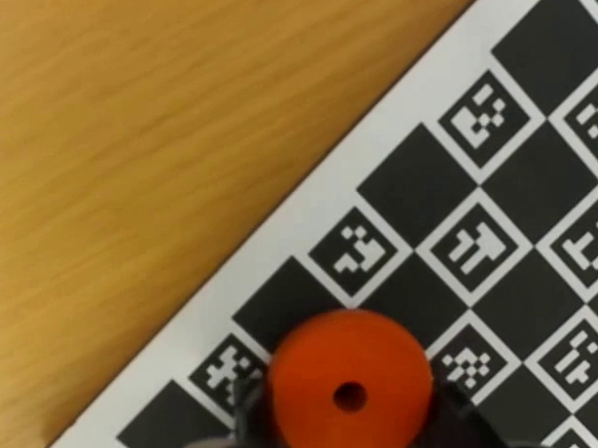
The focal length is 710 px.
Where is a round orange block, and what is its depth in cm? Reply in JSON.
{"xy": [348, 369], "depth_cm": 16.0}
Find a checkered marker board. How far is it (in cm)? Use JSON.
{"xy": [569, 205], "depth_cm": 16.3}
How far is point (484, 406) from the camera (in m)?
0.175
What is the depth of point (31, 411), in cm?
18.7
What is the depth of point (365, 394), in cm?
16.2
